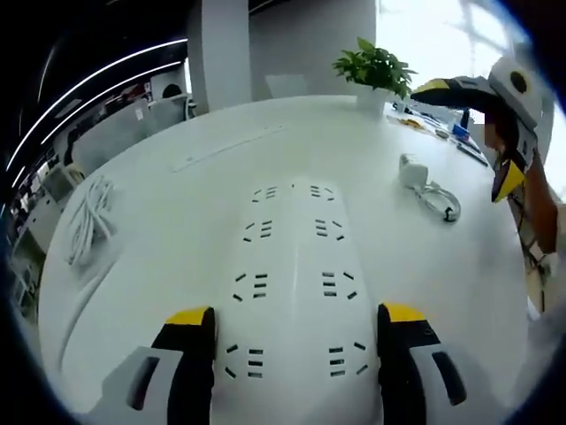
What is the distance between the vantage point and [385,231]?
0.169 meters

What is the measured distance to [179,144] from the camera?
395 millimetres

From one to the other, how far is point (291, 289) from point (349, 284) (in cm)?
3.5

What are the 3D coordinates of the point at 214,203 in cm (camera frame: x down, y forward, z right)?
(-2.1, 20.6, -9.0)

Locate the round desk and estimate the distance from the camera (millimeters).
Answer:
[177, 203], 210 millimeters

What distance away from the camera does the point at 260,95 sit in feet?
7.713

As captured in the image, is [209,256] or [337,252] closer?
[337,252]

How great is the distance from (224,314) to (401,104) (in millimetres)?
1330

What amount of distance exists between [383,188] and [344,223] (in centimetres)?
12.2

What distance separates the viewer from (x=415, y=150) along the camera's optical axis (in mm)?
346

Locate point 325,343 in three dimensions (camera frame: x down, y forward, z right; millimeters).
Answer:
(60, 76, 17)

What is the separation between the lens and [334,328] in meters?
0.083

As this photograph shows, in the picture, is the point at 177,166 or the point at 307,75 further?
the point at 307,75

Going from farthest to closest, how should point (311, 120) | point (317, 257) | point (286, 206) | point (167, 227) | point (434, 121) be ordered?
point (434, 121)
point (311, 120)
point (167, 227)
point (286, 206)
point (317, 257)

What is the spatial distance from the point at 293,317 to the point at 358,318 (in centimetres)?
3.6

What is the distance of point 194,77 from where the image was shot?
5.892 ft

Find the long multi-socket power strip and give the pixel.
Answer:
(292, 266)

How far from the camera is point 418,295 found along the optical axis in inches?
4.61

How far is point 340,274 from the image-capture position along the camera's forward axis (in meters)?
0.108
